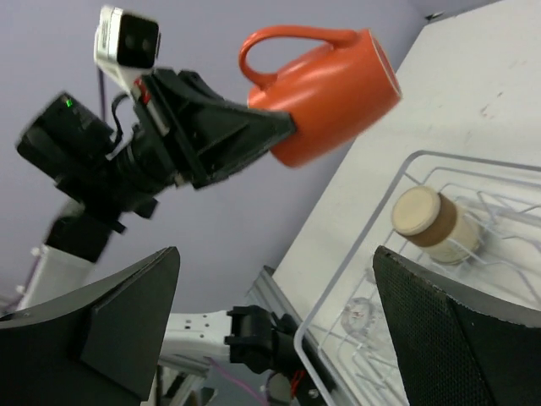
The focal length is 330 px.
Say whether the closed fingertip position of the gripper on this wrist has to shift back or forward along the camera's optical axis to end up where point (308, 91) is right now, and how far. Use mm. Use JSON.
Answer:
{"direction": "forward", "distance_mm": 96}

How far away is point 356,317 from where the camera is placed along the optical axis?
15.80 inches

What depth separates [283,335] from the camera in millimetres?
551

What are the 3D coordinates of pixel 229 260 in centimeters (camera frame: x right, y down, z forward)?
(-11.6, 12.8, 81.1)

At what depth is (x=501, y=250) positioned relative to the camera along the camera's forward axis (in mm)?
390

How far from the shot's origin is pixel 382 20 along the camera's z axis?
758 millimetres

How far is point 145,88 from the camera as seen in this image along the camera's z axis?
0.253 meters

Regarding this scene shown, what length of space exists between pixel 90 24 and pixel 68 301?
0.672 meters

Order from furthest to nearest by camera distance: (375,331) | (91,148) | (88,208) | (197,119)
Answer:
(375,331) > (88,208) > (91,148) > (197,119)

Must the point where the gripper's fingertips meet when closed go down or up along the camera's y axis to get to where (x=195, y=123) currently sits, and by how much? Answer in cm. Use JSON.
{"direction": "up", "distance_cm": 8.3}

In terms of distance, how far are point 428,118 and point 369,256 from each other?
0.278 meters

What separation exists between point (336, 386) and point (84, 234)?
39.4cm

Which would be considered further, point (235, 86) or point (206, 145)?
point (235, 86)

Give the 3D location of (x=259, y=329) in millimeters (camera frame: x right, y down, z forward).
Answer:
(-28, 186, 510)

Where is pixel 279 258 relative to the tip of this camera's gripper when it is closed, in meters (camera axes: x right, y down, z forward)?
(0.007, 0.111, 0.705)

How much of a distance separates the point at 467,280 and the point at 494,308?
1.257 ft

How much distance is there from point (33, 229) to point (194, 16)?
1.713 feet

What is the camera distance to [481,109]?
515 mm

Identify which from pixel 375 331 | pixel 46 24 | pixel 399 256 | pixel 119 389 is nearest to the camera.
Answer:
pixel 119 389

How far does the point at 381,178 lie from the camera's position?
63.8cm

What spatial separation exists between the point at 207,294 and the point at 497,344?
806mm

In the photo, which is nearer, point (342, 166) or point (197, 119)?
point (197, 119)

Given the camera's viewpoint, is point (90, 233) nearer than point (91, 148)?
No

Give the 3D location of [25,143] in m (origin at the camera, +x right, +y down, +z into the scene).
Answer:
(-0.220, -0.057, 0.288)

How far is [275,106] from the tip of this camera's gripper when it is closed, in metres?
0.143

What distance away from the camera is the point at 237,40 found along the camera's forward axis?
0.673 m

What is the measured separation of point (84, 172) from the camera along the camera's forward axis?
0.998 ft
